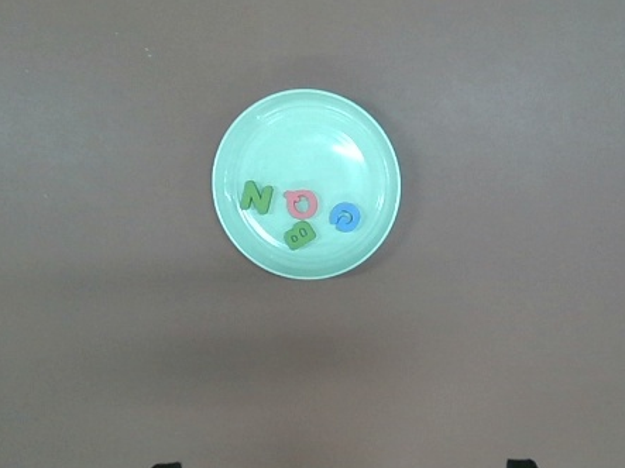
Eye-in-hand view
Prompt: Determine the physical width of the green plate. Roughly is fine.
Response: Around 20 centimeters, I'd say.

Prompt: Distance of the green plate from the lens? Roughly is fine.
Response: I'd estimate 59 centimeters.

